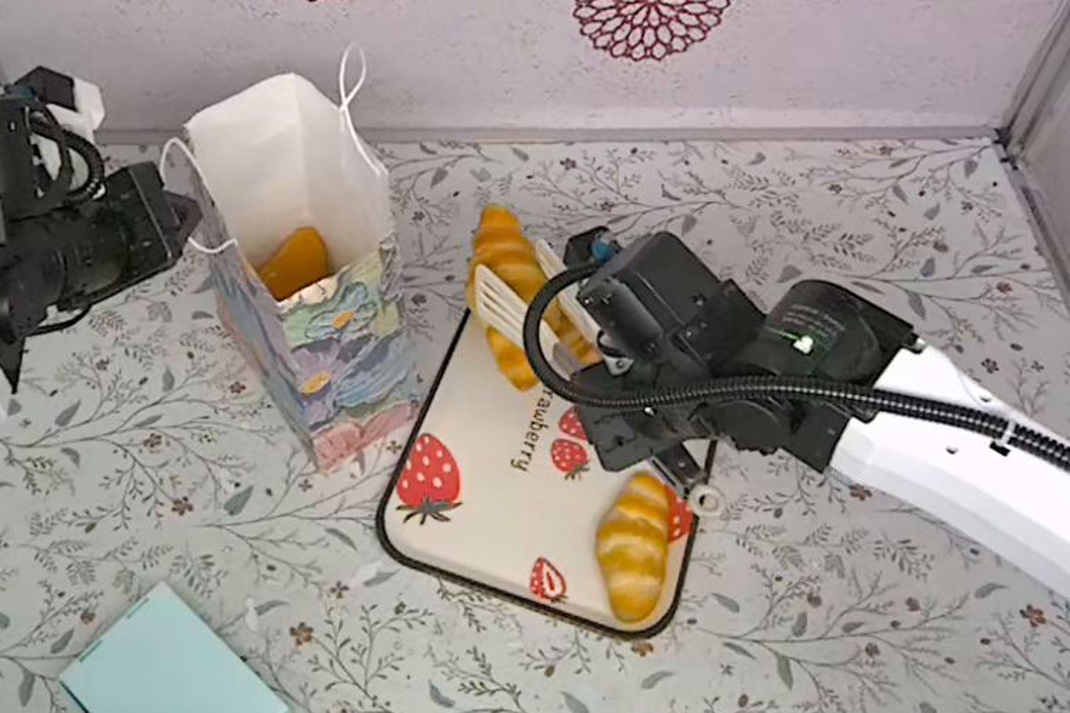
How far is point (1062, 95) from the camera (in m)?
1.205
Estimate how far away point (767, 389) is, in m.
0.508
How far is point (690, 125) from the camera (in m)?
1.280
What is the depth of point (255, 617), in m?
0.886
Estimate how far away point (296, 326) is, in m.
0.788
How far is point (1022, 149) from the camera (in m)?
1.281
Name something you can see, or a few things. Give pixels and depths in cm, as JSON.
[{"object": "floral paper bag", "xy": [289, 190], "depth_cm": 102.1}, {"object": "striped croissant bread", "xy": [633, 535], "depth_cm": 89.0}, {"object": "bread inside bag", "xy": [300, 256], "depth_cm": 104.2}]
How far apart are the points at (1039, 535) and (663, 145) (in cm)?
81.9
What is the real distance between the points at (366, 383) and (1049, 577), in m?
0.555
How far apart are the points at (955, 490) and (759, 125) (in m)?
0.860
